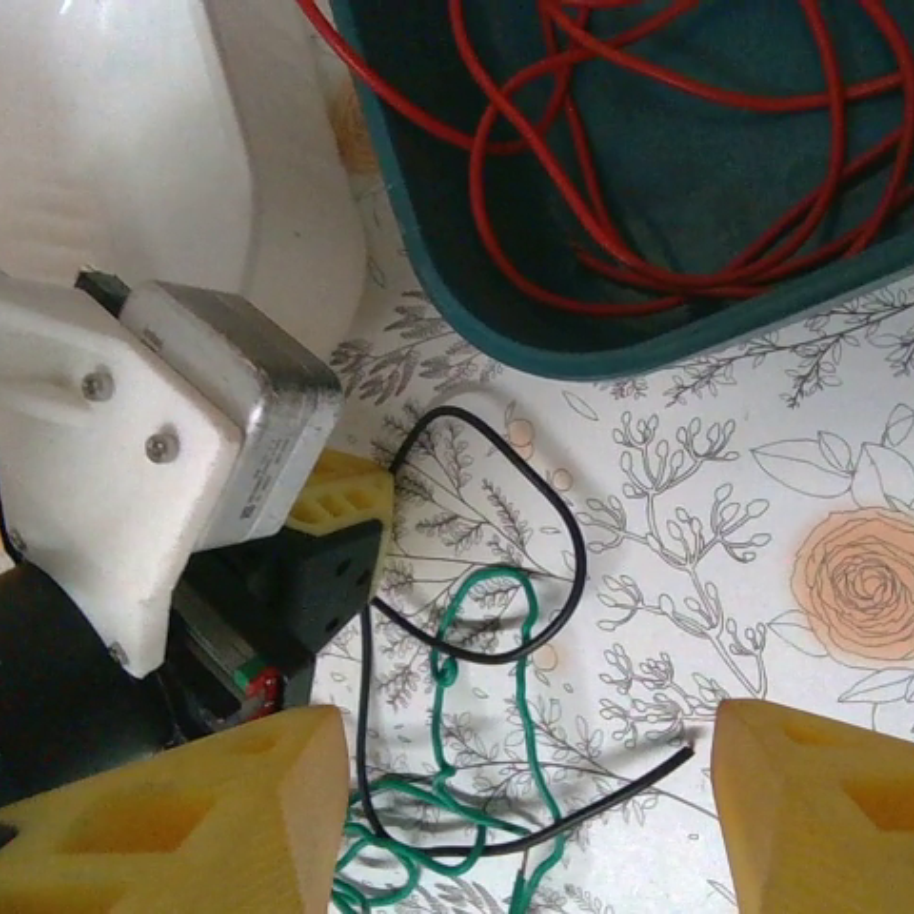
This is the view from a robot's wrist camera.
Advance the TCP 21cm along its approach direction: would it remain short of the teal bin @ 536,324?
(A) Yes (B) No
B
Within 5cm, is the end effector aimed at the teal bin @ 536,324?
(A) Yes (B) No
A
